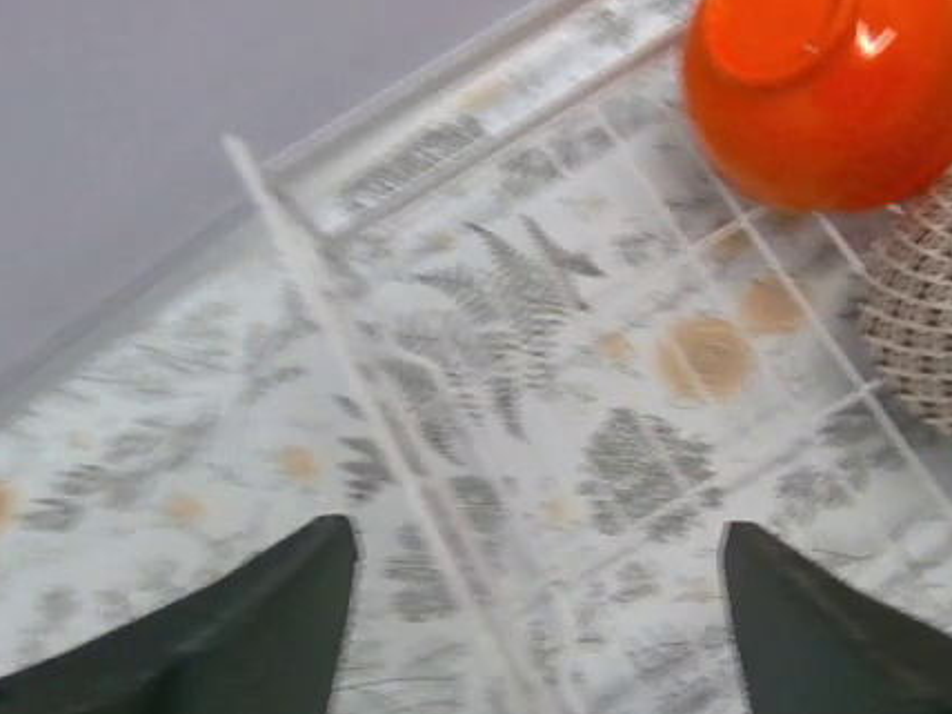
Can you tell me the distance from the gripper's fingers to the orange bowl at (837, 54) in cm? No need to be exact.
Answer:
23
